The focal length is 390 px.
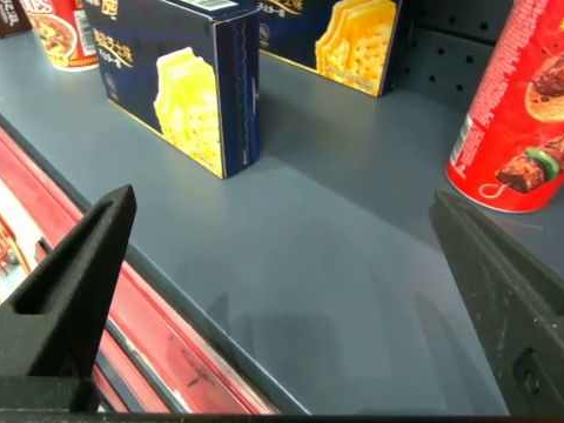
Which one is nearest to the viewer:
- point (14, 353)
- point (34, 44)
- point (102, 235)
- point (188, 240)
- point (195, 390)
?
point (14, 353)

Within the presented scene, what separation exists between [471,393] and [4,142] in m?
0.354

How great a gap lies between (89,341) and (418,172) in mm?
258

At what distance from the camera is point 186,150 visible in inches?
11.56

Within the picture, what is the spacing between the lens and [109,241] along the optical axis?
3.89 inches

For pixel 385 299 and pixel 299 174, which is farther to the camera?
pixel 299 174

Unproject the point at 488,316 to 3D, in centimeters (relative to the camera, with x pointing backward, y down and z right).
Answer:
(-9.6, 2.5, 5.0)

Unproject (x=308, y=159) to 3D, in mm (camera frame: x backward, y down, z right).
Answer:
(-298, -40, 20)

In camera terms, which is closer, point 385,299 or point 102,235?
point 102,235

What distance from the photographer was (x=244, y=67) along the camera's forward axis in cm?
23.5

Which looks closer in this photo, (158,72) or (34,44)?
(158,72)

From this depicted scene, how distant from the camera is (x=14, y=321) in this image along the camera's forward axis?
0.070m

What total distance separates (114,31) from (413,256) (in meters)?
0.265

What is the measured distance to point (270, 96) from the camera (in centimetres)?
36.2

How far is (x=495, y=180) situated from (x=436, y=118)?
110 millimetres

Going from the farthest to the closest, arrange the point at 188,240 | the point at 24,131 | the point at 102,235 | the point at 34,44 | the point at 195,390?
the point at 34,44 → the point at 24,131 → the point at 188,240 → the point at 195,390 → the point at 102,235

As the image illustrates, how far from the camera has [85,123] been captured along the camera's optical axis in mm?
321

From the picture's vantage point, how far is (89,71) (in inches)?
15.11

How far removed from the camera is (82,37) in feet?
1.199

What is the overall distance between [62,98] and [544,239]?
1.315ft

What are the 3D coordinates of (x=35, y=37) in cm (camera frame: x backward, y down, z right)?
(-44.2, -20.9, -29.4)

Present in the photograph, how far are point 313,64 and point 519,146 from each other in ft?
0.763

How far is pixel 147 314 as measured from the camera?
212 millimetres
